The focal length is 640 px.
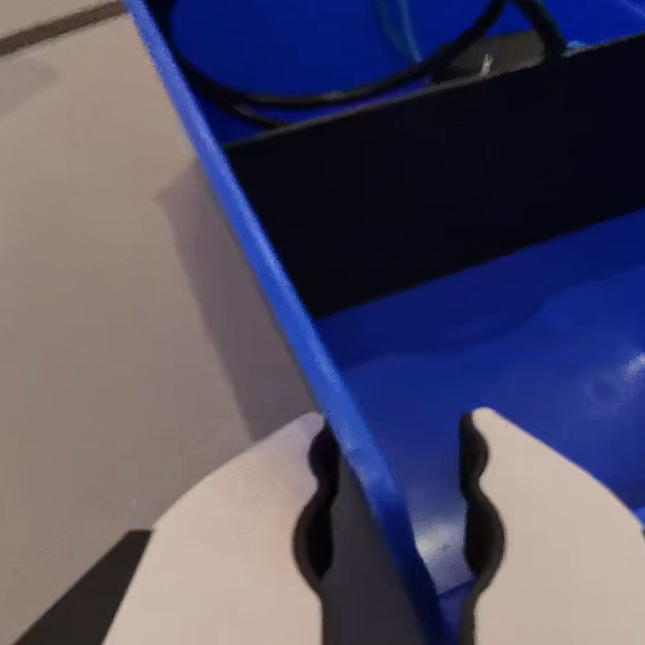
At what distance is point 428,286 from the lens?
25.2 cm

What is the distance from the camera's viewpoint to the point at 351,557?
0.18 metres

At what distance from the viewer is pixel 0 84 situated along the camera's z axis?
1.339 ft

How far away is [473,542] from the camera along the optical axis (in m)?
0.10

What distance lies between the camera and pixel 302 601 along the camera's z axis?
7.6 centimetres

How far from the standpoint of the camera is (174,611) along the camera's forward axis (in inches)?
3.01
